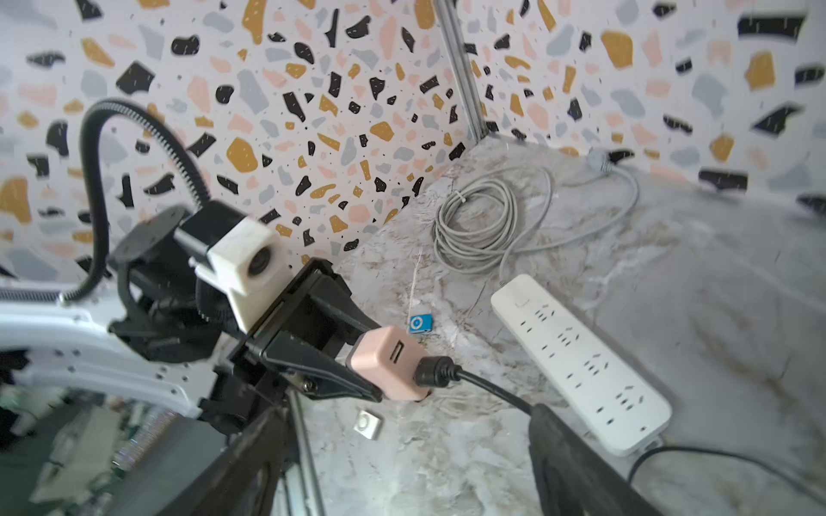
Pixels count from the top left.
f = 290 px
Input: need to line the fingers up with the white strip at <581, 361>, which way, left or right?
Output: Right.
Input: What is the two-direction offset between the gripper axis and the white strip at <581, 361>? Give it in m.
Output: Right 0.212 metres; down 0.179 metres.
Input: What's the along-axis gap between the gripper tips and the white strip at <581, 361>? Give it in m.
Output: 0.203 metres.
